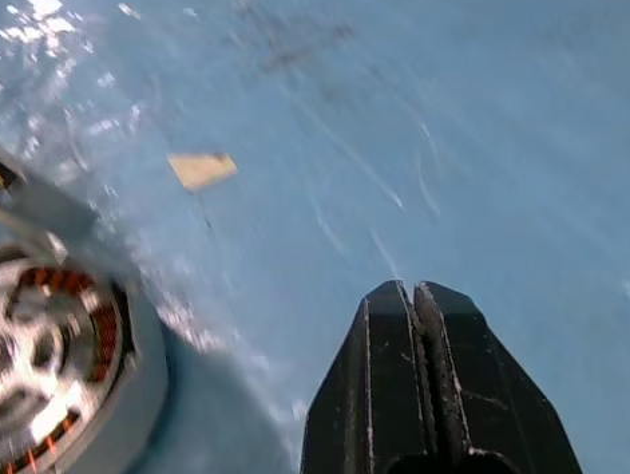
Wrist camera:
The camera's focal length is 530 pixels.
what depth is the spot at (476, 10) at
1. 296 mm
2. 438 mm
1
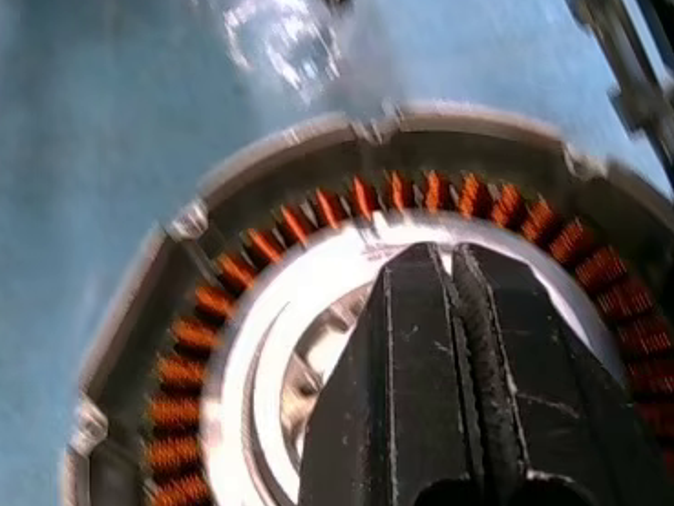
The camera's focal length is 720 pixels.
what depth is the spot at (379, 302) at
1. 54 mm
2. 82 mm
2
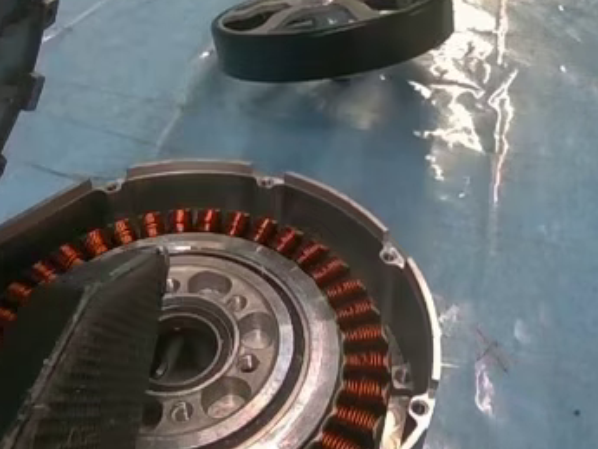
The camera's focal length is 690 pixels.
what depth is the spot at (222, 252) at
1. 52 mm
2. 142 mm
3. 86 mm
2
